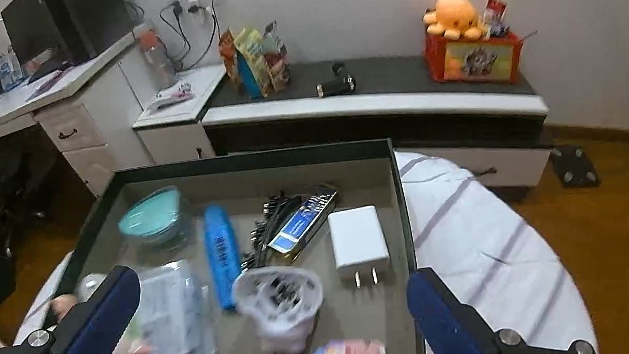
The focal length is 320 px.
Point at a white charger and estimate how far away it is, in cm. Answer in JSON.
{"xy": [361, 256], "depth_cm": 21.6}
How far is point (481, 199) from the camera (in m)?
0.242
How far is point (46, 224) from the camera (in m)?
1.572
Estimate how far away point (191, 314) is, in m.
0.205
